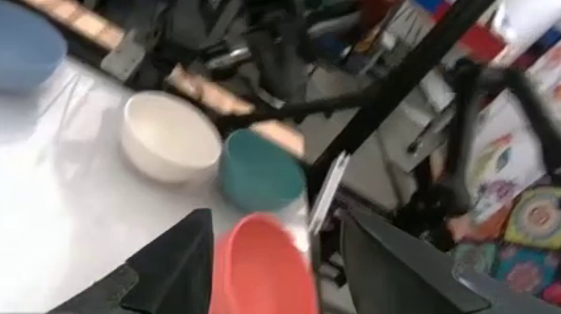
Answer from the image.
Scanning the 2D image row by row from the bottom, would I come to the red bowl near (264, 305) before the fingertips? yes
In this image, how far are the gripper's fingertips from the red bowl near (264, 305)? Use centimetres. 40.4
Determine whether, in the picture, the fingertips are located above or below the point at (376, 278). above
